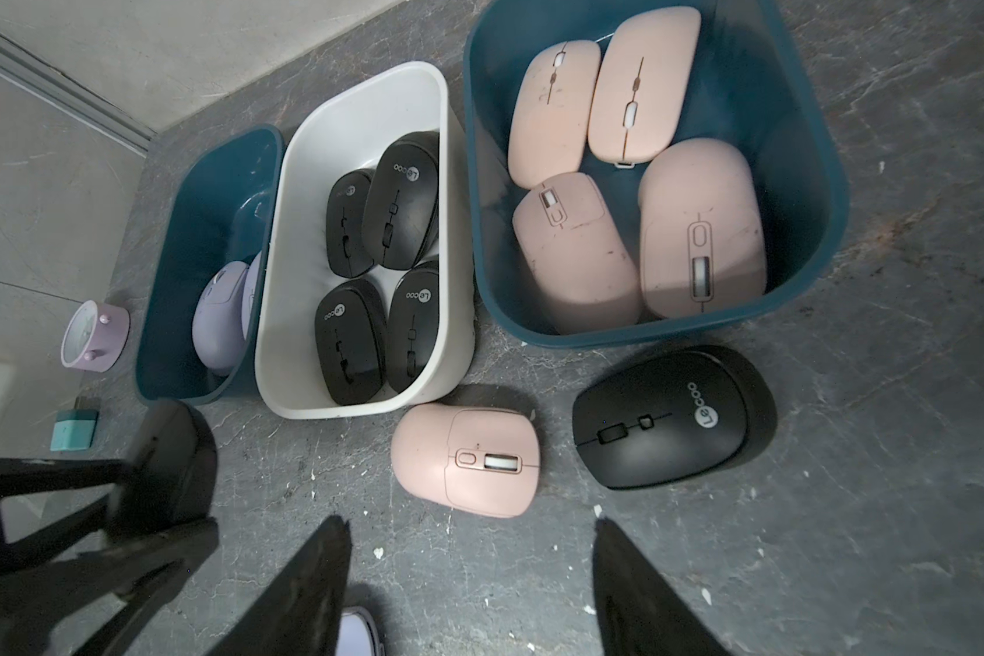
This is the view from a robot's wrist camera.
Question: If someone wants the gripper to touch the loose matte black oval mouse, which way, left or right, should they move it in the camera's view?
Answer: right

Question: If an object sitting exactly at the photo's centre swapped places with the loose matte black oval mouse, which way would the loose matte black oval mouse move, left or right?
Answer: left

